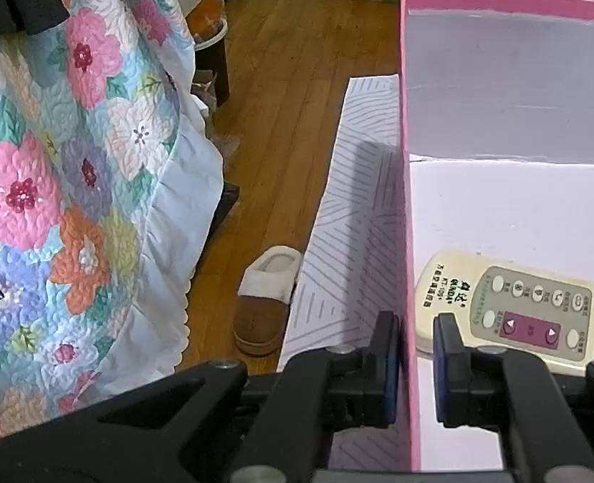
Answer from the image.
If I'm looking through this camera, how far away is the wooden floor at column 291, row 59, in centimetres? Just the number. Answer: 180.5
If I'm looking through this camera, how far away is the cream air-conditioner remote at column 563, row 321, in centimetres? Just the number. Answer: 20.9
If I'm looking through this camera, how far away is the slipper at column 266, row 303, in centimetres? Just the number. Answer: 109.0
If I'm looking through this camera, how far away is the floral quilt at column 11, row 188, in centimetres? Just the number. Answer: 61.9
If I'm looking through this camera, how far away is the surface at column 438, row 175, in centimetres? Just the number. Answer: 30.0
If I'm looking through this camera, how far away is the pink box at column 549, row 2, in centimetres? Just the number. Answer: 22.4
